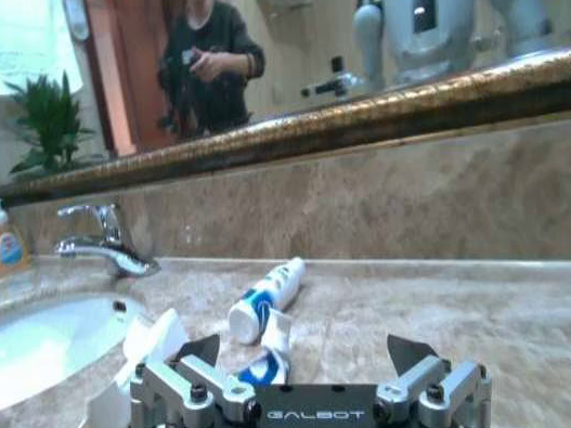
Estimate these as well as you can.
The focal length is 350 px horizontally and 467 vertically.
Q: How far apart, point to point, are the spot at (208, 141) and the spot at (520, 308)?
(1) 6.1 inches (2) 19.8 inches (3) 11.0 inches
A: (2) 19.8 inches
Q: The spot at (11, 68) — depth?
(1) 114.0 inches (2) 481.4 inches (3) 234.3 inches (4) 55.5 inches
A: (4) 55.5 inches
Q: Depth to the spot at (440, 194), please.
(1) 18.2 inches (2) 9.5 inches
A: (1) 18.2 inches
